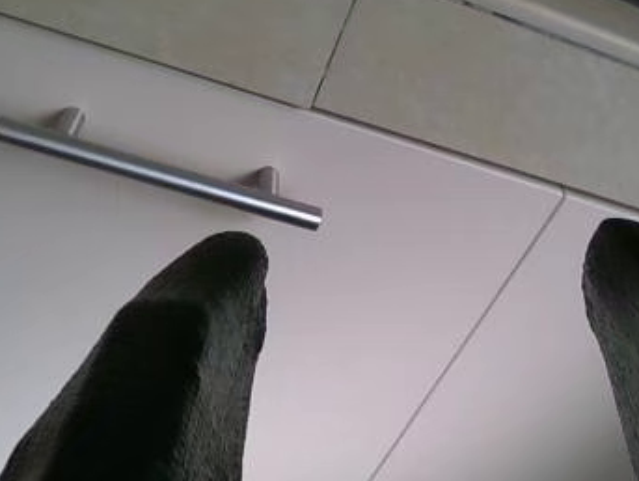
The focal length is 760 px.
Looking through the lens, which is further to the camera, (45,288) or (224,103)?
(45,288)

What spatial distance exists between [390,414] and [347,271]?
0.442 ft

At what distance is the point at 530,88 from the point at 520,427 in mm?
267

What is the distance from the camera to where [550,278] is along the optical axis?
42.4cm

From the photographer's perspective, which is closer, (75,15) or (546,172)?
(75,15)

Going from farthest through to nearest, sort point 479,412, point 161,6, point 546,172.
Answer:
point 479,412 > point 546,172 > point 161,6

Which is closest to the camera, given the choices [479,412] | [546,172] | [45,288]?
[546,172]

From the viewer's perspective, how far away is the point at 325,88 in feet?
1.112

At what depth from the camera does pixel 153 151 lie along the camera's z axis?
1.195ft

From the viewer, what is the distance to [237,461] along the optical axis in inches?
3.32

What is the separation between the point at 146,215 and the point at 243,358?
310mm

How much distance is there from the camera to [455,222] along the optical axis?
0.395 meters

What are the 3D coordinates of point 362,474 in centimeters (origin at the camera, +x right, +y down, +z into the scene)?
(3.1, 16.8, 54.7)

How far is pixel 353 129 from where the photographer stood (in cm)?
35.6

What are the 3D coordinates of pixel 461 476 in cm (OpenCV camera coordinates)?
(10.4, 17.1, 55.0)

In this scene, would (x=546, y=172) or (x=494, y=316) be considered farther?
(x=494, y=316)

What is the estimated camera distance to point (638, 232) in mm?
92

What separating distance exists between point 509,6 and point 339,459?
1.127 feet

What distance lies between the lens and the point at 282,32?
0.319 meters

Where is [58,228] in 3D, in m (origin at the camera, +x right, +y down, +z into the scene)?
(-0.134, -0.007, 0.395)

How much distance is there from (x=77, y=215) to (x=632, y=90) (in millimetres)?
281

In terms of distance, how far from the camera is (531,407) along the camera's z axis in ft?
1.642

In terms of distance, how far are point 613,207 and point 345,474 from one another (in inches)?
10.97
